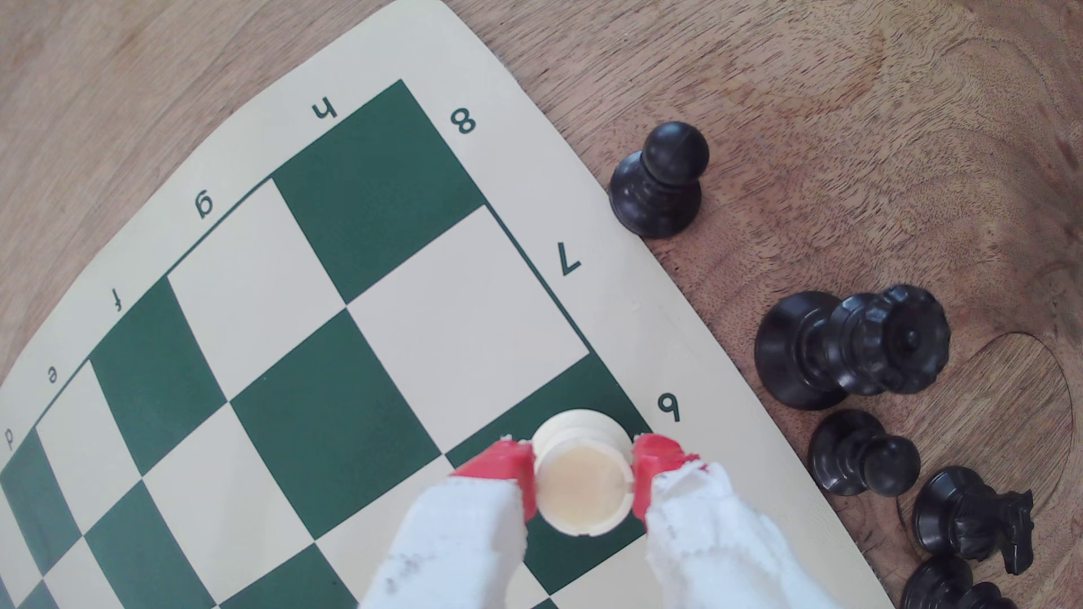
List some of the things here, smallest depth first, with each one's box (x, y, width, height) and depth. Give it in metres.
black chess pawn: [913, 466, 120, 109]; 0.122 m
black chess pawn: [754, 284, 196, 126]; 0.123 m
black chess pawn: [808, 409, 113, 88]; 0.128 m
black chess pawn: [609, 122, 100, 116]; 0.131 m
green and white chessboard: [0, 0, 890, 609]; 0.143 m

